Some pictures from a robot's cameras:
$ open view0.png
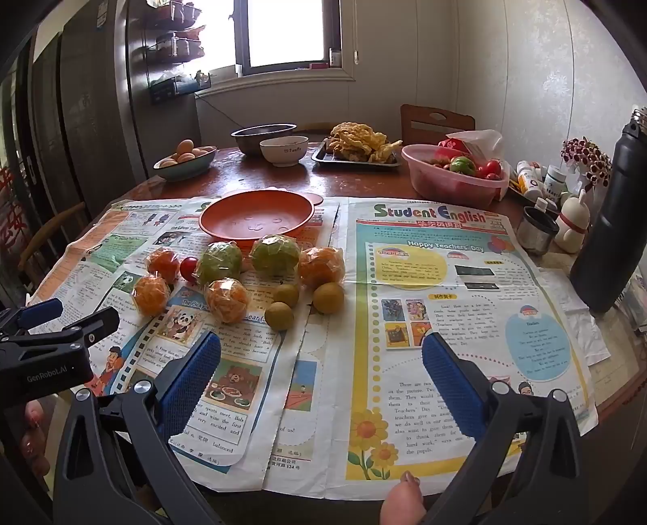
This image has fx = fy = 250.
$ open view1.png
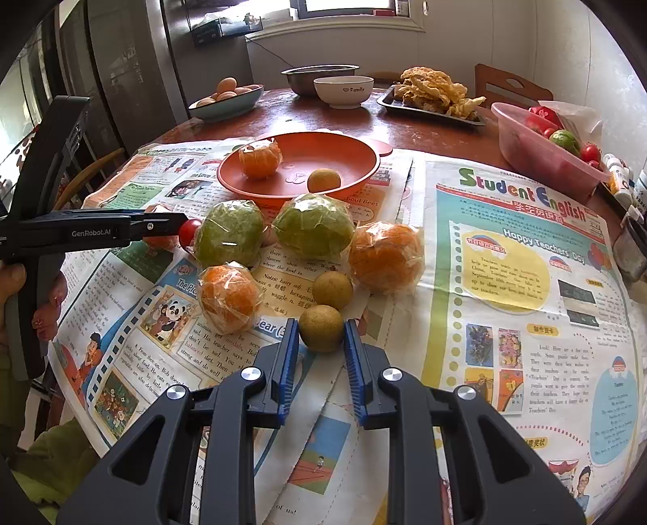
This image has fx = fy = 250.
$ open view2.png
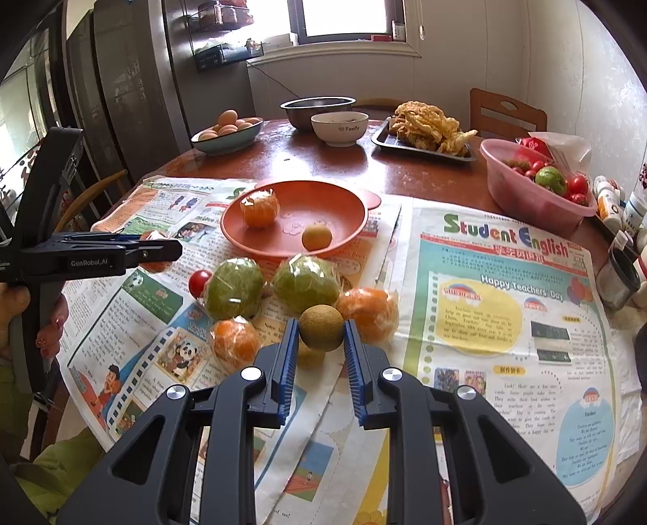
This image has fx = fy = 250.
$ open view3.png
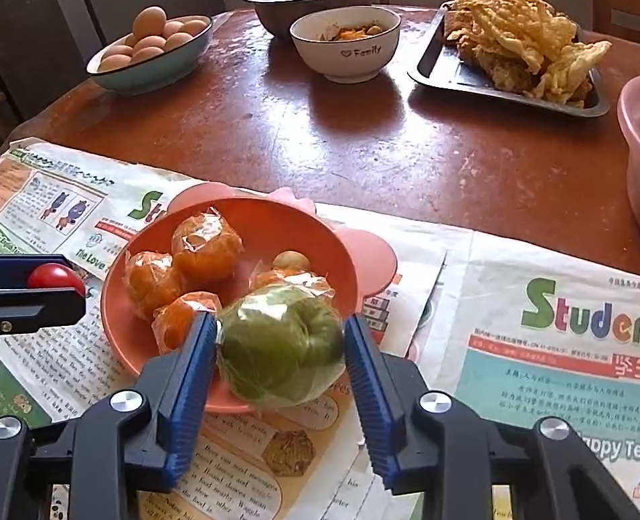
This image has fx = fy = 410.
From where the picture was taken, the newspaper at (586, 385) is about 0.175 meters away.
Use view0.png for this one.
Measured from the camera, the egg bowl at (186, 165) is 0.502 meters away.
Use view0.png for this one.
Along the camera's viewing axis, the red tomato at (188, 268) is 0.235 meters out.
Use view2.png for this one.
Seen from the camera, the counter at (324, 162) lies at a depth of 0.399 meters.
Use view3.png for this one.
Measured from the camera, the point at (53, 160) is 0.380 meters away.
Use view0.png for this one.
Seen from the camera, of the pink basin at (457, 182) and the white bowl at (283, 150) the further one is the white bowl.
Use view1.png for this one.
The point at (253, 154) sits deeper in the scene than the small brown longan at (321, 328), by 0.096 meters.
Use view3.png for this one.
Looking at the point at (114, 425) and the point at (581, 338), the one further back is the point at (581, 338).
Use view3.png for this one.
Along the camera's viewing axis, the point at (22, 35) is 0.725 meters out.
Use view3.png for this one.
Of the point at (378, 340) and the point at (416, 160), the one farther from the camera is the point at (416, 160).
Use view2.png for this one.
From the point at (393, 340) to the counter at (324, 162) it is 0.330 meters.
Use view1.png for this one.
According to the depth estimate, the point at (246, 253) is 0.151 meters from the camera.
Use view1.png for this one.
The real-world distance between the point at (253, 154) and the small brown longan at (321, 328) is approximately 0.177 meters.
